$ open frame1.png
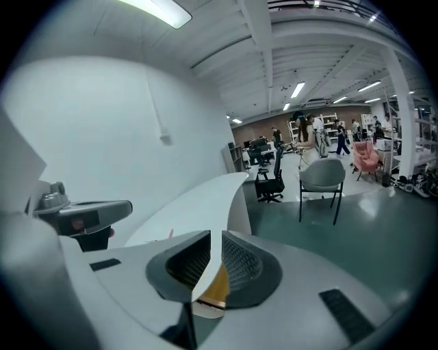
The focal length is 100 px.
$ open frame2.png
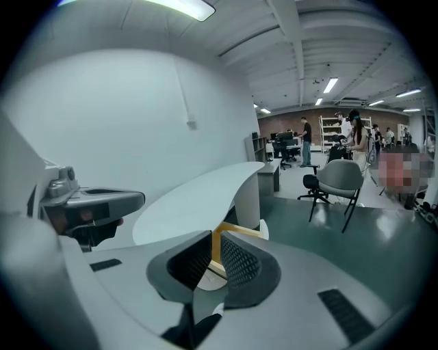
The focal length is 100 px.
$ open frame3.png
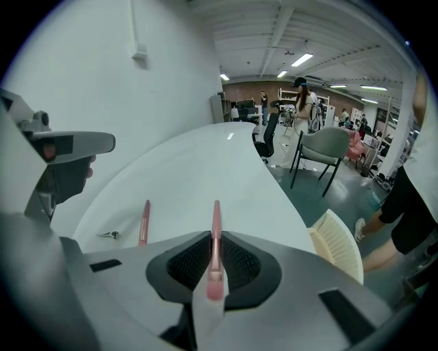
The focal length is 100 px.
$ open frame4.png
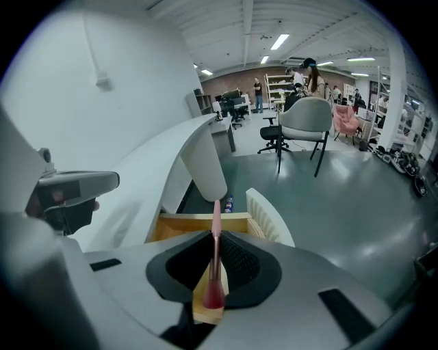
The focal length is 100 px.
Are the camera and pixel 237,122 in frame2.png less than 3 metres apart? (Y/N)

Y

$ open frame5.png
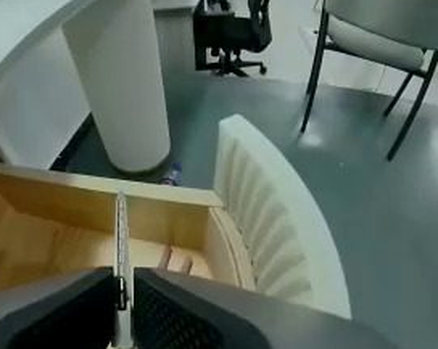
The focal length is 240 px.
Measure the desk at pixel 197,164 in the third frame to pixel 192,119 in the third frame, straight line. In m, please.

0.797

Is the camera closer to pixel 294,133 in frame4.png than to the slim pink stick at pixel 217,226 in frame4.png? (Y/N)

N

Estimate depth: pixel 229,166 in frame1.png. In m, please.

1.779

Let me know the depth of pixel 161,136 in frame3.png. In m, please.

0.584

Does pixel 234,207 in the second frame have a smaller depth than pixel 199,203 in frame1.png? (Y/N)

N

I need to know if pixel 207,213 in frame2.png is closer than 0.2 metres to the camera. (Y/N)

N

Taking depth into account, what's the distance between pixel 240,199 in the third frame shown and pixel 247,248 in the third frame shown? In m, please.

0.118

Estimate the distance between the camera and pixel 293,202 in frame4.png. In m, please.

0.797

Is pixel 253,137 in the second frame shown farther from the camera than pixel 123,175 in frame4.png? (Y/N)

Y

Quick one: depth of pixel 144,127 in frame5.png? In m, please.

0.818

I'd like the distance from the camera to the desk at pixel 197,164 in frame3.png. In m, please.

0.298

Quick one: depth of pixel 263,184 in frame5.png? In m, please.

0.132

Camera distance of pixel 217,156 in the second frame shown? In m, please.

1.249

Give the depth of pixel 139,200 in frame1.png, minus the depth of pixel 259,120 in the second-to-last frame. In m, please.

-2.876

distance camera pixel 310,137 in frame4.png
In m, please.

0.710

